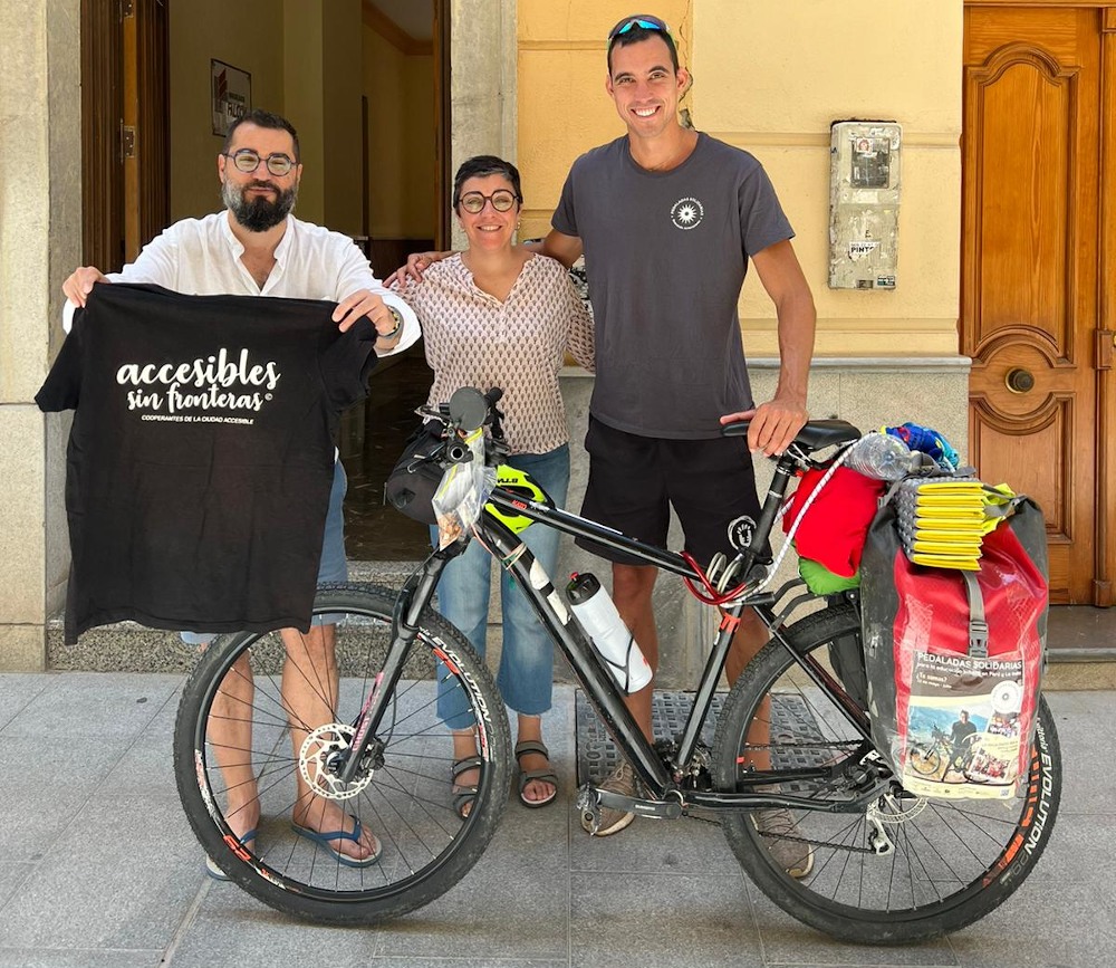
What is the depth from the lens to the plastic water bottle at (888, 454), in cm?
276.8
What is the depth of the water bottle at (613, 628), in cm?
298.2
